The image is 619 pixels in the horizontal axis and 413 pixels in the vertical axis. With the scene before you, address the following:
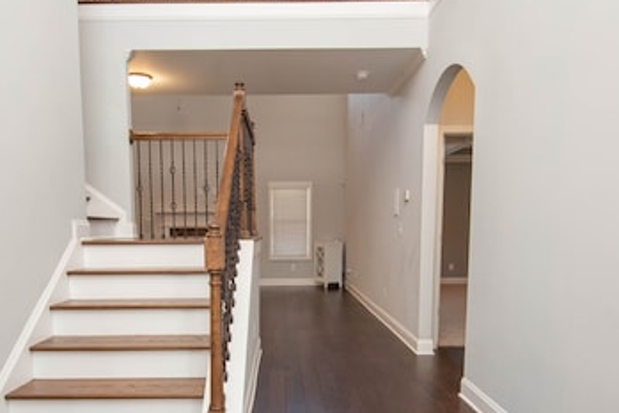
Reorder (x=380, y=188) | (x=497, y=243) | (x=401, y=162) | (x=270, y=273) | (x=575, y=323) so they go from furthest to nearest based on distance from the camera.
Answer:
(x=270, y=273) → (x=380, y=188) → (x=401, y=162) → (x=497, y=243) → (x=575, y=323)

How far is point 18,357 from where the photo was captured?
2243 millimetres

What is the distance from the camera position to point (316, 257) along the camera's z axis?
8977 millimetres

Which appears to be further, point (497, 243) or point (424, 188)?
point (424, 188)

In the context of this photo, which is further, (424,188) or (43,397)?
(424,188)

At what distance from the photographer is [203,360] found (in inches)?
94.9

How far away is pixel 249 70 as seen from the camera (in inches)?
198

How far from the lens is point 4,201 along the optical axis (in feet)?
7.46

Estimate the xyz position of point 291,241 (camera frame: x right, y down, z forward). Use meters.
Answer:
(-0.35, 0.70, 9.00)

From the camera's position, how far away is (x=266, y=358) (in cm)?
400

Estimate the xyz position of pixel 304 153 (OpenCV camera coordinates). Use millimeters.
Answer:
(-130, -933, 9163)

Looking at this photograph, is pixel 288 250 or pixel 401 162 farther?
pixel 288 250

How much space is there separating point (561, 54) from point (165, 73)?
12.8 ft

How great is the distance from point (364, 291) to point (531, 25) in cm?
473

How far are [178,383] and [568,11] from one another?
2448 mm

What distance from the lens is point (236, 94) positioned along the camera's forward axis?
2.96m

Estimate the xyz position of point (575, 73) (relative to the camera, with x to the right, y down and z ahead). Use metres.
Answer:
(1.09, -0.53, 2.18)

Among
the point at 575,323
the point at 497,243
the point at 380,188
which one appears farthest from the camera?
the point at 380,188

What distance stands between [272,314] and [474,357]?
342 cm

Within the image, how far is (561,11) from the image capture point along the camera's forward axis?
2298mm

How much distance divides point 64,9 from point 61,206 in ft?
4.14

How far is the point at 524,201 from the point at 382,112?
3729 mm

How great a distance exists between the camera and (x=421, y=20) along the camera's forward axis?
14.3 feet
